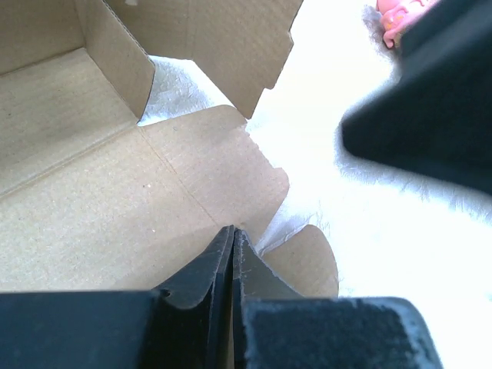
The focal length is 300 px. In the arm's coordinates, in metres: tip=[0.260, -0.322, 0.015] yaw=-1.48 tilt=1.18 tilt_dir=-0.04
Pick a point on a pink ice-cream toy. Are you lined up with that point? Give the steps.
Pink ice-cream toy: pixel (400, 13)
Where the gripper would land if lowered vertically: (234, 236)
Offset right in the image ≈ 0.117 m
Offset up in the image ≈ 0.164 m
Image right, in the arm's axes = (cos(yaw), sin(yaw)) = (cos(-1.48), sin(-1.48)) = (0.091, -0.996)
Image up, in the arm's axes = (-sin(yaw), cos(yaw)) = (0.996, 0.091)
Move = offset right × image right + offset up × image up = 0.117 × (0.091, -0.996) + 0.164 × (0.996, 0.091) = (0.174, -0.102) m
Goal = tip + move = (0.260, -0.322) + (0.174, -0.102) = (0.434, -0.424) m
Distance to move = √(0.174² + (-0.102)²) = 0.202 m
Lined up (within 0.02 m)? 0.202 ≥ 0.02, so no
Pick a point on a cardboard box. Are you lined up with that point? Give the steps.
Cardboard box: pixel (111, 203)
Where the gripper would land if lowered vertically: (234, 236)
Offset right in the image ≈ -0.058 m
Offset up in the image ≈ 0.012 m
Image right, in the arm's axes = (cos(yaw), sin(yaw)) = (cos(-1.48), sin(-1.48)) = (0.091, -0.996)
Image up, in the arm's axes = (-sin(yaw), cos(yaw)) = (0.996, 0.091)
Move = offset right × image right + offset up × image up = -0.058 × (0.091, -0.996) + 0.012 × (0.996, 0.091) = (0.007, 0.059) m
Goal = tip + move = (0.260, -0.322) + (0.007, 0.059) = (0.267, -0.263) m
Distance to move = √(0.007² + 0.059²) = 0.059 m
Lined up (within 0.02 m)? 0.059 ≥ 0.02, so no
